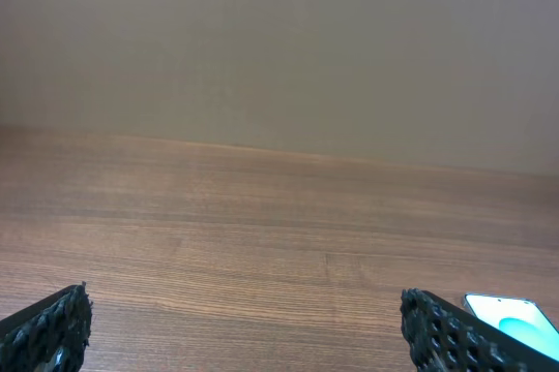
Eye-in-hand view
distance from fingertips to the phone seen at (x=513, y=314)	34.5cm
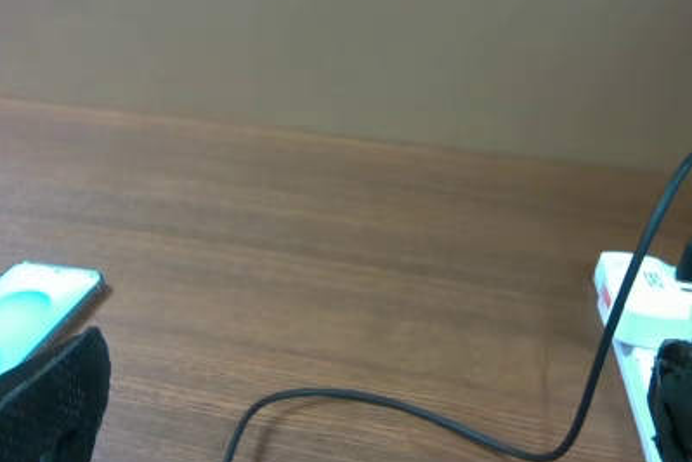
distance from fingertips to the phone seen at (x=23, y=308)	34.5cm
